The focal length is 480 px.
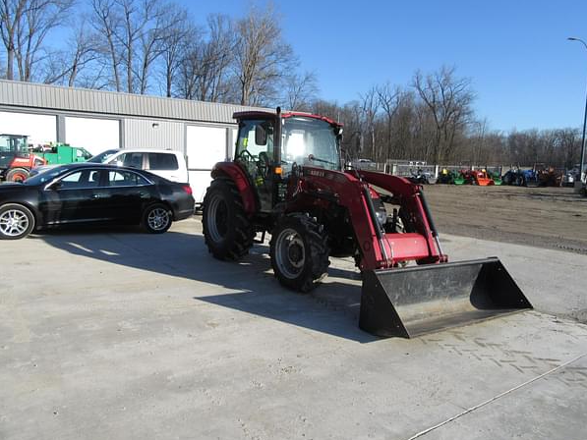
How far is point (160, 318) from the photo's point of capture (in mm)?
5115

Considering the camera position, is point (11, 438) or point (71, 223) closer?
point (11, 438)

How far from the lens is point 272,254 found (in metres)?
6.49

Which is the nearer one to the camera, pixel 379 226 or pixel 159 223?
pixel 379 226

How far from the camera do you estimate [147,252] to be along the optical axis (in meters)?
8.53

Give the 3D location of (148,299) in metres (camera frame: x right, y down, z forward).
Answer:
(-1.75, 0.95, 5.79)

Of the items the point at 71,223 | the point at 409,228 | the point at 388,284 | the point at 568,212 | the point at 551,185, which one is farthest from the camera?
the point at 551,185

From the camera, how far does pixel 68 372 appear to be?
12.4 ft

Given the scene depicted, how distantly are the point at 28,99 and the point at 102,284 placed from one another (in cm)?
2428

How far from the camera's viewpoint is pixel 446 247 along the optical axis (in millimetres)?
10410

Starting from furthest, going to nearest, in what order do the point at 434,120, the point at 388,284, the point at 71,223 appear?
the point at 434,120
the point at 71,223
the point at 388,284

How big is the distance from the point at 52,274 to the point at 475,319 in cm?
556

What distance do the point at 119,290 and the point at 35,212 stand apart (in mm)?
4295

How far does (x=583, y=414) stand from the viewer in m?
3.46

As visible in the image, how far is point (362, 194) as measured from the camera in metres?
5.55

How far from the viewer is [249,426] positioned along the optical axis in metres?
3.13

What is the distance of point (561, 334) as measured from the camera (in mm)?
5178

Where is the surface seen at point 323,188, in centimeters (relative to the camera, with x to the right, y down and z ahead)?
(40, -42, 623)

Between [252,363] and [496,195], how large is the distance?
2880 centimetres

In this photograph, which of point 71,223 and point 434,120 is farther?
point 434,120

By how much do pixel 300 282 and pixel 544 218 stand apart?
1476cm

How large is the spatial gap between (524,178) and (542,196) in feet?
56.1

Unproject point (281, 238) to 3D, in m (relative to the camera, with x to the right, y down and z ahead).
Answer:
(-0.16, 0.24, 6.40)
